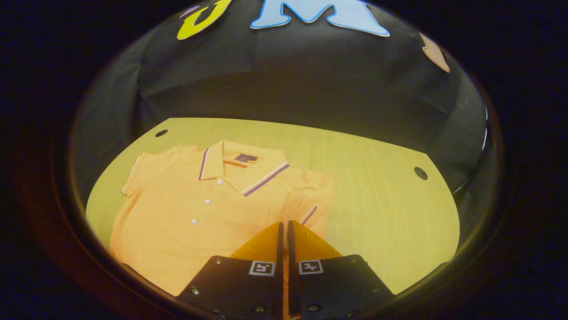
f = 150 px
Question: Let me know the depth of the surface at column 201, row 154. [centimetres] Just the number.
Answer: 26.0

Question: Roughly how far is the surface at column 201, row 154 from the surface at column 315, row 216 in the actual scene (centimetres)? Just the number.
Answer: 25.1

Question: How far is the surface at column 352, row 241 from where the picture was taken (centimetres)? Just the number.
Answer: 14.4

Question: Please report the distance between the lens and the surface at column 338, row 198. [centimetres] Just the number.
Answer: 20.2

Question: Depth to the surface at column 309, row 209, please. [centimetres] Just the number.
Answer: 16.3

Question: How far away does the surface at column 315, row 216 sit from the point where this was shot (centimetres)? Just the number.
Answer: 16.0

Question: From the surface at column 338, row 198, how far is the surface at column 309, row 209 (centimetres)? Just the number.
Answer: 6.6

